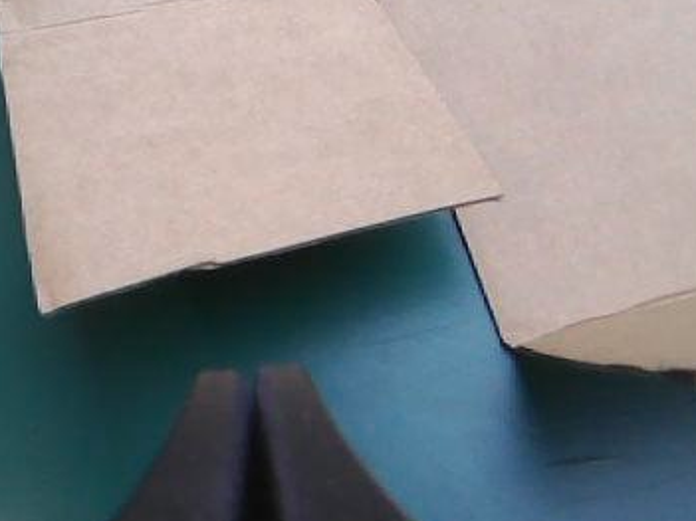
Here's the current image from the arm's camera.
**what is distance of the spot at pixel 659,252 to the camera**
Looks like 0.241 m.

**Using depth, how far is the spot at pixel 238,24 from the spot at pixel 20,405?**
About 0.111 m, straight-line.

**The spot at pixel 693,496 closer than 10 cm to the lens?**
nope

